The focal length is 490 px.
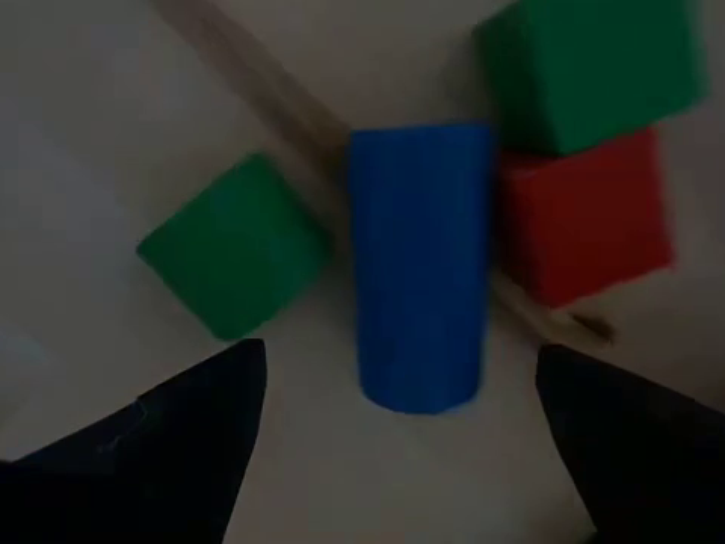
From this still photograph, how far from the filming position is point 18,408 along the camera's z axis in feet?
0.444

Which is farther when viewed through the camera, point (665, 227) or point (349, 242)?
point (349, 242)

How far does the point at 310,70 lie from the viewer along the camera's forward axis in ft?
0.379

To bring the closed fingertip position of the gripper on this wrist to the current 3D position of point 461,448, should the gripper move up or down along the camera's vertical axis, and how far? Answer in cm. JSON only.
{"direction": "down", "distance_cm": 3.5}

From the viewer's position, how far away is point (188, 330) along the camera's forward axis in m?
0.132

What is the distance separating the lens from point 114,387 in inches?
5.33

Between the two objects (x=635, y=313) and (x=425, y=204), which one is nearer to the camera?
(x=425, y=204)

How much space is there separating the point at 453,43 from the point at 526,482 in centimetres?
13.0

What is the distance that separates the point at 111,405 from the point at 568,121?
0.135 meters

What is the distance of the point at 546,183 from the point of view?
9.6 cm

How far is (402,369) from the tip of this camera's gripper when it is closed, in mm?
4

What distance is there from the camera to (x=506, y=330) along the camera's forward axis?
13.9cm

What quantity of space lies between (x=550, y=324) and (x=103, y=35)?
5.27 inches

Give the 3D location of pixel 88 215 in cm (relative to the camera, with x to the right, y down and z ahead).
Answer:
(-6.8, -1.4, 12.1)

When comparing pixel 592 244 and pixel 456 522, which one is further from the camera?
pixel 456 522

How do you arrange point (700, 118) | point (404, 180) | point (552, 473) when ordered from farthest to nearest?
point (552, 473) > point (700, 118) > point (404, 180)

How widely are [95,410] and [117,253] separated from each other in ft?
0.154

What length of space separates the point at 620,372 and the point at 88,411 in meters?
0.134

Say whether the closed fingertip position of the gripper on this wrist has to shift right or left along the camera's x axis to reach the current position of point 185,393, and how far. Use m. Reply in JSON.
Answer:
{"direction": "left", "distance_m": 0.038}

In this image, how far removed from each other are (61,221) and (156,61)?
4.6cm

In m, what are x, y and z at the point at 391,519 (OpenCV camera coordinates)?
(0.009, 0.078, 0.156)

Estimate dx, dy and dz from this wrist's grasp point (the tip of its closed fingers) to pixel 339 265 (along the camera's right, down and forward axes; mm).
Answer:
(-16, -21, 21)

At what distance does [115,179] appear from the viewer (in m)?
0.119

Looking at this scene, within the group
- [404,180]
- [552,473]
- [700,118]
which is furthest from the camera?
[552,473]

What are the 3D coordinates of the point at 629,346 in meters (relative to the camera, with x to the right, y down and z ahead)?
(0.078, 0.022, 0.143)

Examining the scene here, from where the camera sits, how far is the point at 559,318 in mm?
139

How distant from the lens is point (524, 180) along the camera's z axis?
0.097 m
